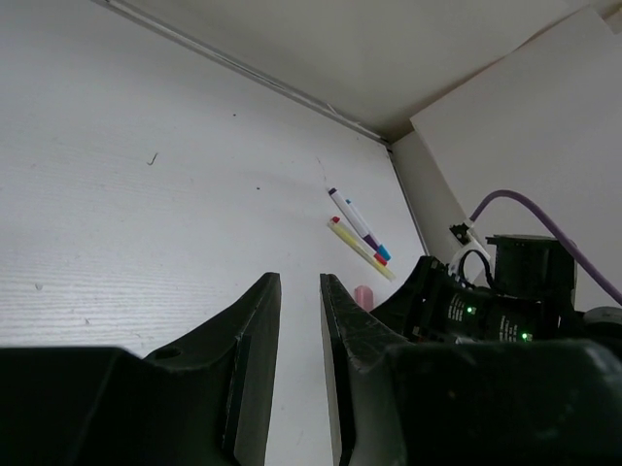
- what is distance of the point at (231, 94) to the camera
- 20.8 in
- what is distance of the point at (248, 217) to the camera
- 17.7 in
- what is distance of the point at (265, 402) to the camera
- 4.2 in
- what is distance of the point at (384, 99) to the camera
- 30.6 in
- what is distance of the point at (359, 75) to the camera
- 27.1 in
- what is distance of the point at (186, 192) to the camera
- 15.7 in
